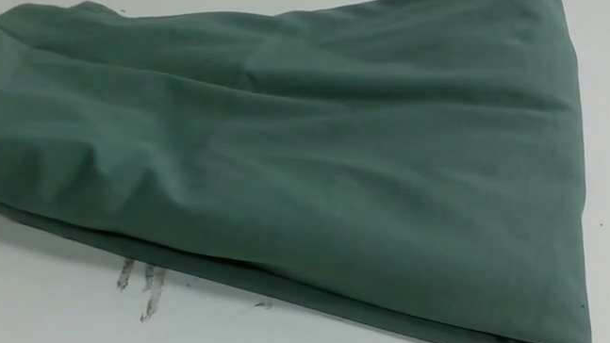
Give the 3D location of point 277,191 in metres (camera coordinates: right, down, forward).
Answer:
(-0.012, 0.009, 0.365)

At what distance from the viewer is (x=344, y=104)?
17.15 inches

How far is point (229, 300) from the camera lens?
355 millimetres

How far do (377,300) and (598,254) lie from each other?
4.99 inches

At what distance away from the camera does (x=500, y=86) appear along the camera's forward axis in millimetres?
421

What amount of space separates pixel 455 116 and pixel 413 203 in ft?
0.23

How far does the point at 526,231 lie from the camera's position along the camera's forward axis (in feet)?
1.16

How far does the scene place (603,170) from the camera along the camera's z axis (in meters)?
0.47

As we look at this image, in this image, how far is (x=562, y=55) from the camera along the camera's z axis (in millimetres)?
438

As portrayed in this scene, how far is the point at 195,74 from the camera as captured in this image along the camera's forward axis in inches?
18.27

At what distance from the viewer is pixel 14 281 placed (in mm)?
352

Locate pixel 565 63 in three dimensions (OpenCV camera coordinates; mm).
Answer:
(130, -54, 433)

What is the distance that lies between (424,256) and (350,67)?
0.492 feet

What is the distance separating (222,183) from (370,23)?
179 millimetres

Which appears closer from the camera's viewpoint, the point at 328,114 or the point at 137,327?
the point at 137,327

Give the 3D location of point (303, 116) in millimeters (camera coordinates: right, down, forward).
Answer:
(-1, -28, 431)

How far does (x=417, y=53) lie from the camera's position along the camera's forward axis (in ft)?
1.50

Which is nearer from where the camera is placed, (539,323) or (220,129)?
(539,323)

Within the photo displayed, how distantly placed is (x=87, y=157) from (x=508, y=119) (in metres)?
0.19

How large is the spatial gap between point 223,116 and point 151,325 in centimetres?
13.1

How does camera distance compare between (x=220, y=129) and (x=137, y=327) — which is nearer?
(x=137, y=327)
